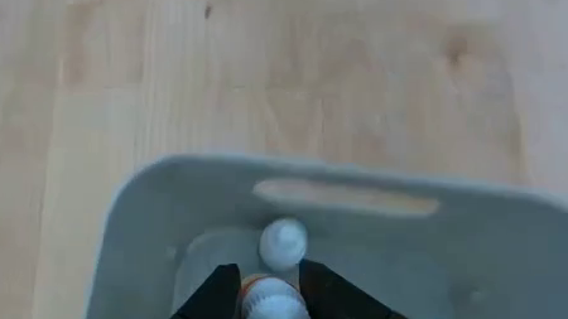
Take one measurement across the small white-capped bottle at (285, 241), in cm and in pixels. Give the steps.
Real span ≈ 2.1 cm
Edge pixels: (264, 263), (302, 225)
Span in the image = √((302 - 264)² + (263 - 225)²) = 54 px
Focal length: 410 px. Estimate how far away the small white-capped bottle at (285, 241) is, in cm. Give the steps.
Depth = focal length × real span / span in the image = 410 × 2.1 / 54 = 15.9 cm
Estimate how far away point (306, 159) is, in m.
0.20
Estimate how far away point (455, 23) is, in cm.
20.4
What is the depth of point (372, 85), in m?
0.20
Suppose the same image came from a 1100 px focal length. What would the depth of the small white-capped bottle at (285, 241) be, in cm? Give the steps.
Depth = focal length × real span / span in the image = 1100 × 2.1 / 54 = 42.8 cm
